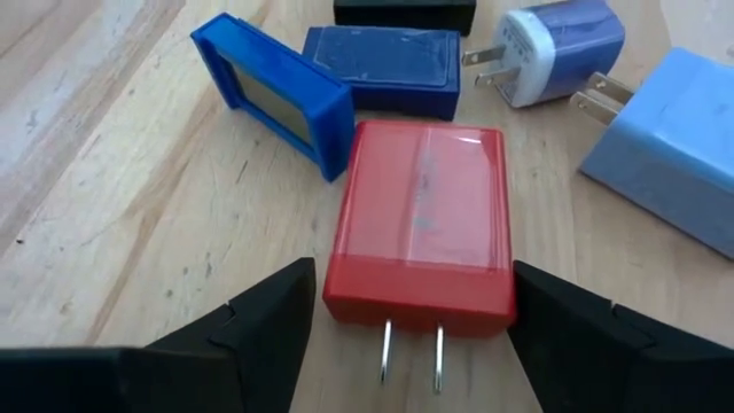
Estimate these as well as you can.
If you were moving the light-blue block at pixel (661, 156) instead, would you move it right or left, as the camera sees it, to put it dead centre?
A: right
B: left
B
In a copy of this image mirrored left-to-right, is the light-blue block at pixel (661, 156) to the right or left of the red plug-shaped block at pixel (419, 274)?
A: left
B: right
A
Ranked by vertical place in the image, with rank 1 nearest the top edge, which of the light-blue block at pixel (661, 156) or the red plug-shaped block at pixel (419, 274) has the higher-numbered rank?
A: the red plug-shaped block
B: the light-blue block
A
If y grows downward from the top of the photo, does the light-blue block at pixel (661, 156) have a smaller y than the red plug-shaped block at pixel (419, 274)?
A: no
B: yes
B
